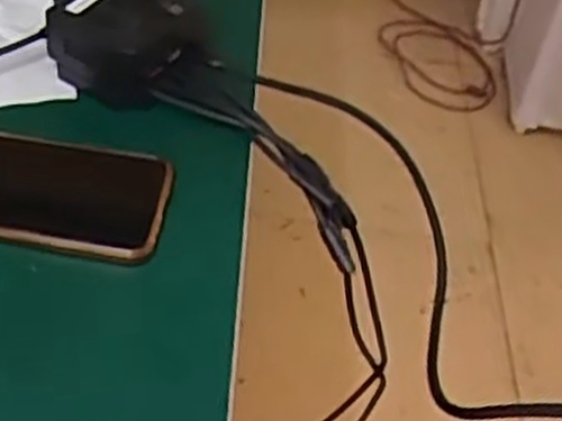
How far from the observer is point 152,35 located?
1.779 feet

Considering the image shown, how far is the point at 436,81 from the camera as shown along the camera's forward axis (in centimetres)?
209.9

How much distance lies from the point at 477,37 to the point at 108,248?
1.89m

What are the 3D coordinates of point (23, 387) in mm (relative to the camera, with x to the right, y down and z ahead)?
(-120, 83, 410)

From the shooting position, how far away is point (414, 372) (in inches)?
59.53

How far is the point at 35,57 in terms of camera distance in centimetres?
58.5

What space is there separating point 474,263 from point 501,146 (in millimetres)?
372

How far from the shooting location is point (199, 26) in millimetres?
573

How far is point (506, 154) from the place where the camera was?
6.147 feet

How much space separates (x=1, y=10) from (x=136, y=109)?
14.6cm

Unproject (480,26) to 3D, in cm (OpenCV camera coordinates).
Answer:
(45.8, -43.8, 222.2)

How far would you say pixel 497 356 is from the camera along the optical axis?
1.53 metres

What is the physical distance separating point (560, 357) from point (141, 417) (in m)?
1.26

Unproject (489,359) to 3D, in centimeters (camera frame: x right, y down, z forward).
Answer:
(31.8, 23.3, 152.4)

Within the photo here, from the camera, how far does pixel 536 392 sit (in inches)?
59.43

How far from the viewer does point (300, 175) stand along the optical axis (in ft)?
1.75
